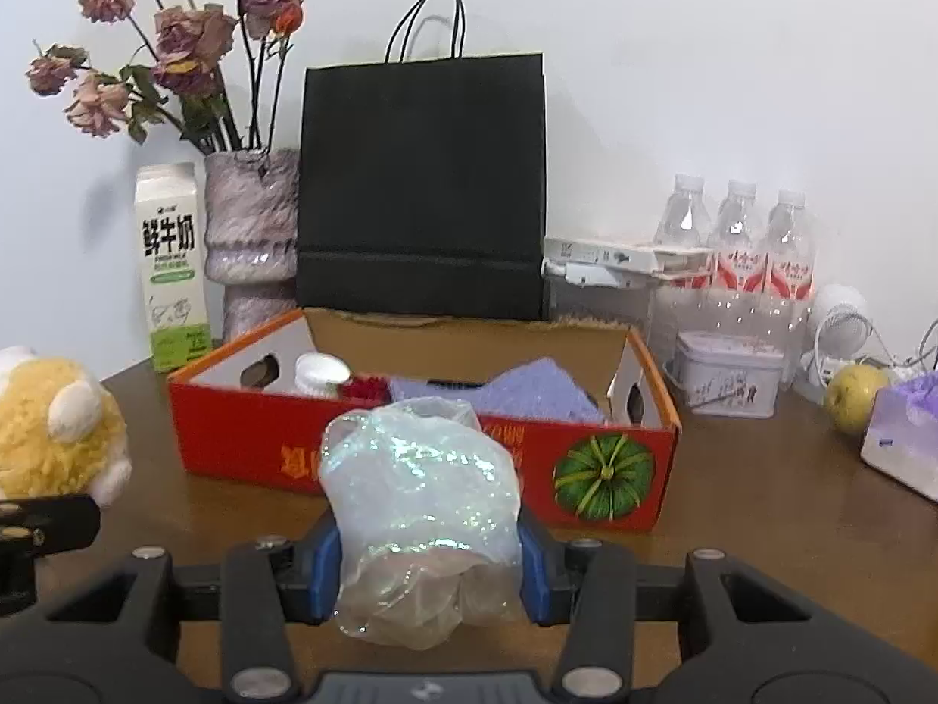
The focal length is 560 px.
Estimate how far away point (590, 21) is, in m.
0.509
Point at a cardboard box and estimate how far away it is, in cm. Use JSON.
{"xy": [257, 434], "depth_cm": 34.5}
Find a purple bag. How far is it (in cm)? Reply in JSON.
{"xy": [905, 427], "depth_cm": 33.5}
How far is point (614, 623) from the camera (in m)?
0.069
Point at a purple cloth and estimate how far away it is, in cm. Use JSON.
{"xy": [534, 389], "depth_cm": 39.9}
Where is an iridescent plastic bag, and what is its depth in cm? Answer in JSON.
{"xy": [425, 495], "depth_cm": 12.2}
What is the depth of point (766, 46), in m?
0.461
